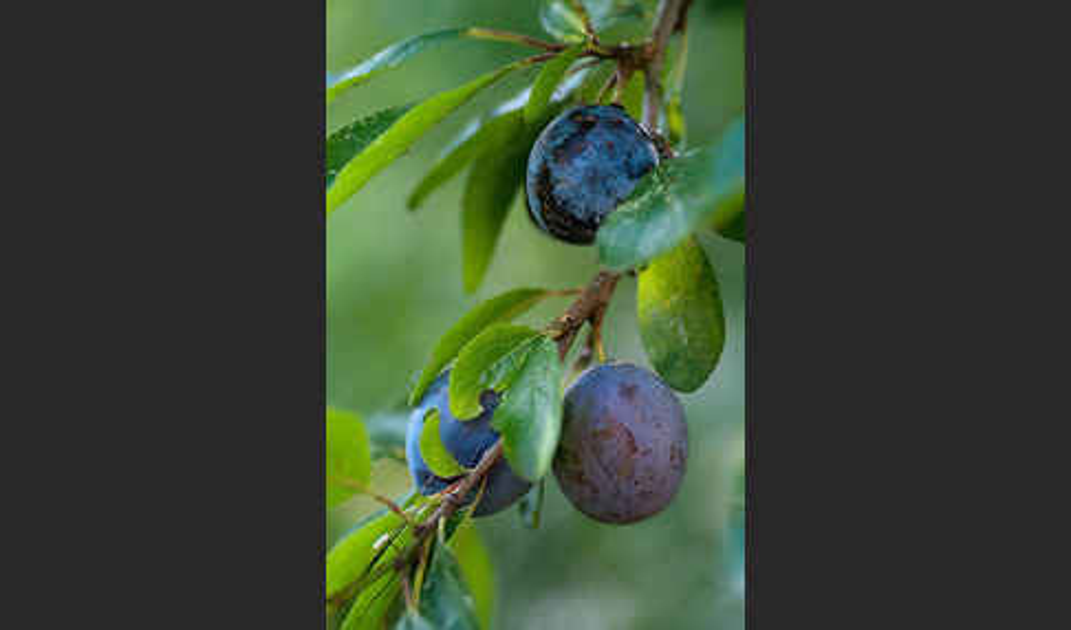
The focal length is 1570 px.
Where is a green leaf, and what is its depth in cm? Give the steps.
Location: (406, 135)
Edges: (327, 194), (527, 60)
Size in pixels = sqrt((527 - 327)^2 + (194 - 60)^2) = 241 px
Actual size: about 4.0 cm
Depth = focal length * actual size / size in pixels = 1570 * 4.0 / 241 = 26.1 cm
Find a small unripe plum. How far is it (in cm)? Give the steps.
Location: (620, 443)
Edges: (620, 523), (622, 364)
Size in pixels = sqrt((622 - 620)^2 + (523 - 364)^2) = 159 px
Actual size: about 2.5 cm
Depth = focal length * actual size / size in pixels = 1570 * 2.5 / 159 = 24.7 cm
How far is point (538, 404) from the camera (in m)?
0.226
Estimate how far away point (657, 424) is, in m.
0.244
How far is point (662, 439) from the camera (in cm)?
24.4
